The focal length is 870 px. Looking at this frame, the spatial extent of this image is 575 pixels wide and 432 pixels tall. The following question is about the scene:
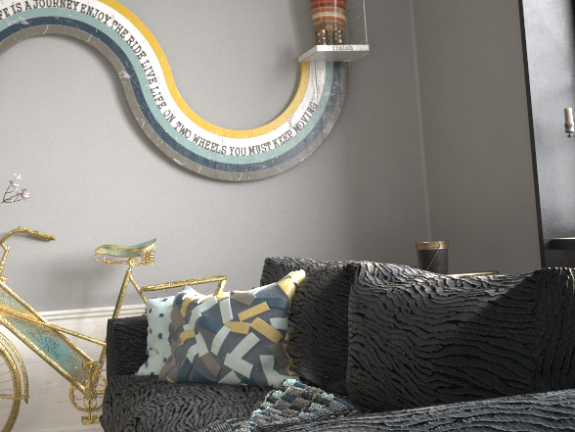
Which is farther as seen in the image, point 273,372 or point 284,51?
point 284,51

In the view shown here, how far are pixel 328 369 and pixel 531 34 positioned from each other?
5.38ft

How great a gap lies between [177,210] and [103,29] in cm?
89

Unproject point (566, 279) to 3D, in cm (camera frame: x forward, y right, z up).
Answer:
(171, 53, -12)

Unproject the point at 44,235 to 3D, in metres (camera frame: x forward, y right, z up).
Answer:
(3.40, -0.97, -0.08)

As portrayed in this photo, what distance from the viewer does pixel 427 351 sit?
1.89 m

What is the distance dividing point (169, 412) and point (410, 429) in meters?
1.25

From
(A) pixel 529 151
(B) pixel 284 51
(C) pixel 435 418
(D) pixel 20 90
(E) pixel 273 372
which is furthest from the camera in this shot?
(B) pixel 284 51

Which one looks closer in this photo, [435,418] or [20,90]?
[435,418]

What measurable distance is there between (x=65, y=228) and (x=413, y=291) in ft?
6.93

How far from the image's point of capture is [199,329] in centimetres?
285

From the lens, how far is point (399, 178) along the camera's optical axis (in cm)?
431

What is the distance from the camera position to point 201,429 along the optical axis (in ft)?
6.71

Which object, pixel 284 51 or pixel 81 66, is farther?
pixel 284 51

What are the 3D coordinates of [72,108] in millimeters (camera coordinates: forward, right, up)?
(3826, -970, 486)

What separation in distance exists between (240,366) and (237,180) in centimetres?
145

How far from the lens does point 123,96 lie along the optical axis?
390cm

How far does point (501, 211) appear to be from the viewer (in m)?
3.73

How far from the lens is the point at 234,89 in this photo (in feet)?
13.3

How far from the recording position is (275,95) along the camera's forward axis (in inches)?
163

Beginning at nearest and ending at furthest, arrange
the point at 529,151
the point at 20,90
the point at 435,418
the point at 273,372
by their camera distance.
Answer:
the point at 435,418, the point at 273,372, the point at 529,151, the point at 20,90

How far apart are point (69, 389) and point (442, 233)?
1873 millimetres

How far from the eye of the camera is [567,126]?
3.31 meters
